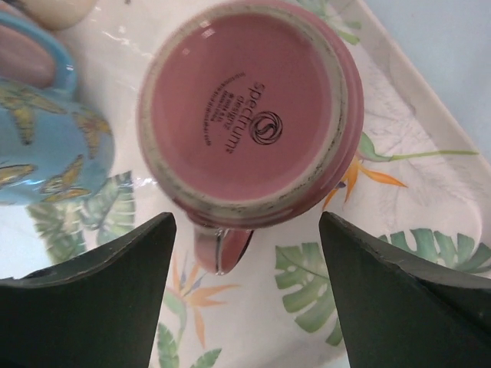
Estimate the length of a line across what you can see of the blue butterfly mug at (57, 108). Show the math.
True size ~ 12.5 cm
Opposite edges: (57, 41), (57, 202)
Size in the image = 202 - 41 = 161 px
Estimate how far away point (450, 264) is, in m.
0.19
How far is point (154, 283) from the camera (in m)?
0.12
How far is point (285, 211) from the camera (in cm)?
10.1
